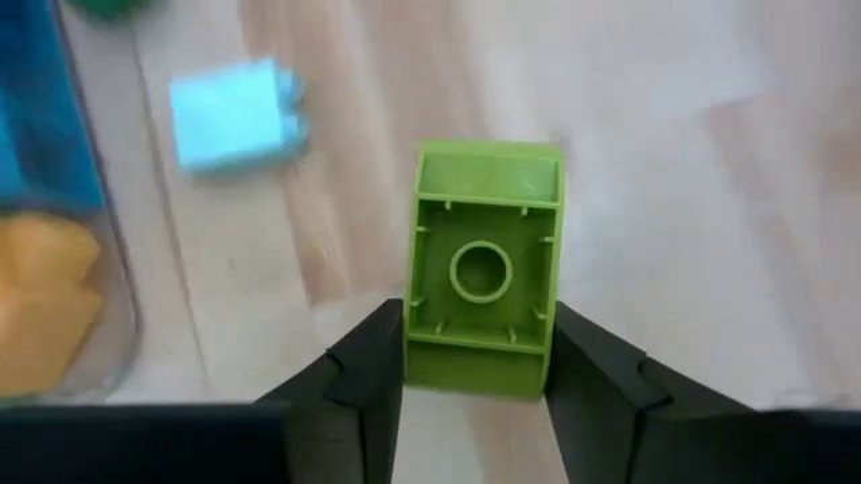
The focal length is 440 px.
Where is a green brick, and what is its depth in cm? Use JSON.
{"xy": [484, 270], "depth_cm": 9.7}
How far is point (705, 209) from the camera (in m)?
0.147
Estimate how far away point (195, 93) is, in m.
0.153
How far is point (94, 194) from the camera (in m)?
0.167
